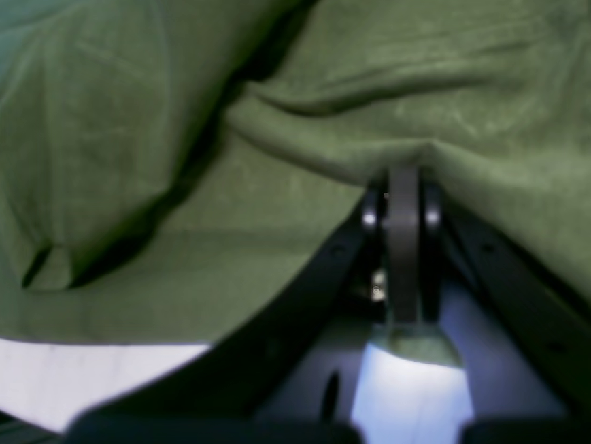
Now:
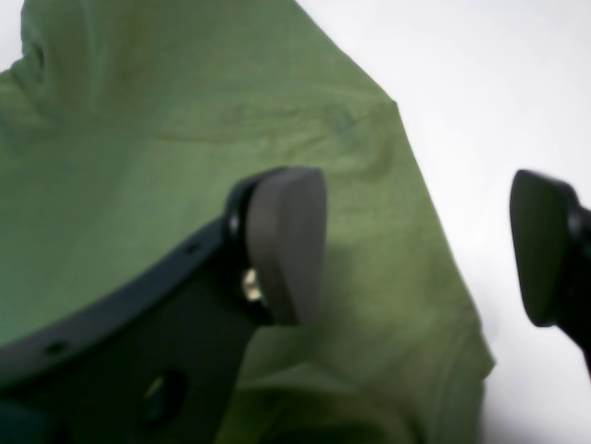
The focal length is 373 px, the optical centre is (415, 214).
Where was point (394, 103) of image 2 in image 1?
out of view
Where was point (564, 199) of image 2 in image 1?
on the gripper
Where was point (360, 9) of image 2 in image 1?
out of view
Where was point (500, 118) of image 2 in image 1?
out of view
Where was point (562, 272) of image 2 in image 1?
on the gripper
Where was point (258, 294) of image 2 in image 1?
on the gripper
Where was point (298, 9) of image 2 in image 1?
out of view
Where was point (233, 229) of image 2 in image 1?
on the gripper
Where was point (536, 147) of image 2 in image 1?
out of view
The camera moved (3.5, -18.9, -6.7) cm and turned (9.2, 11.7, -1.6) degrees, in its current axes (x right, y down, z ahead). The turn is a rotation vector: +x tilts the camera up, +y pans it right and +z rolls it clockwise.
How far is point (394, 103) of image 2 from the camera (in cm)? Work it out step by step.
Match in image 1: out of view, so can't triangulate
Depth by eye ≈ 25.3 cm
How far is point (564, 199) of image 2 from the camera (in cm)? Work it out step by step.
Match in image 1: it moves with the camera, so can't triangulate
Depth by eye ≈ 8.0 cm
